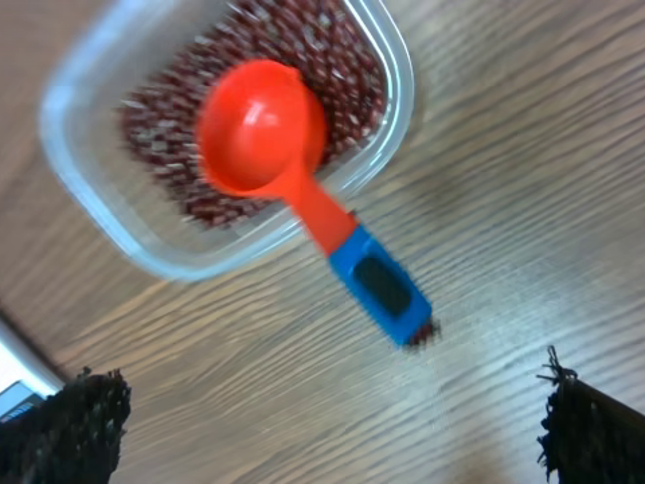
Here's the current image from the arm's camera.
What's the distance from my viewpoint to the red-orange scoop at column 266, row 128? 22.0 cm.
Of the two, the surface at column 542, row 289 and the surface at column 47, row 363, which is closest to the camera? The surface at column 542, row 289.
When you look at this photo, can you tell me which of the two, the surface at column 534, row 209 or the surface at column 92, row 160, is positioned farther away from the camera that took it? The surface at column 534, row 209.
